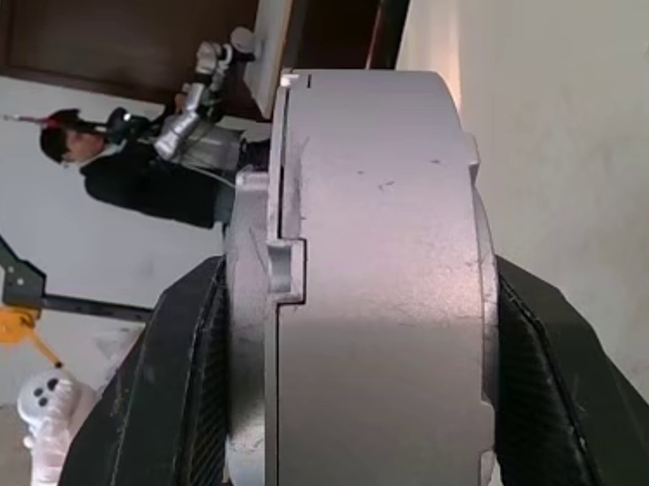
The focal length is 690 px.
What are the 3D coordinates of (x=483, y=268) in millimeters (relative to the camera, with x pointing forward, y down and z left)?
(82, 3, -18)

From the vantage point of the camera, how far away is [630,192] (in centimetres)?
28.1

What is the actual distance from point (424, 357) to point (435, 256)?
0.011m

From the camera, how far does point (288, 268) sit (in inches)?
3.21

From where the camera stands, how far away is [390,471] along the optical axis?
80mm

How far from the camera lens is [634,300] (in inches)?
10.73

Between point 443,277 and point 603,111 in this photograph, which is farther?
point 603,111

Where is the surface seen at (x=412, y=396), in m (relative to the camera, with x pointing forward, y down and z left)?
(0.079, 0.017, -0.010)

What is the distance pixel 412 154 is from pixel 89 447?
0.167ft

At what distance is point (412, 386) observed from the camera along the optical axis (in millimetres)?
79

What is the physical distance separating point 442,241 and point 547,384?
0.019 meters

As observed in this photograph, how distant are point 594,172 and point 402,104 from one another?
9.36 inches

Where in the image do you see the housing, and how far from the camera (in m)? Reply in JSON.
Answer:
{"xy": [381, 334], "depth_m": 0.079}

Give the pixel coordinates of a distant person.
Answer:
(127,170)

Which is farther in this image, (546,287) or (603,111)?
(603,111)

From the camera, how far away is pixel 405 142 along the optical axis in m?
0.090

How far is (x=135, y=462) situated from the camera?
65 millimetres

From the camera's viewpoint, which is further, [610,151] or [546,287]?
[610,151]

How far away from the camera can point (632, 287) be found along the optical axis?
27.3 cm
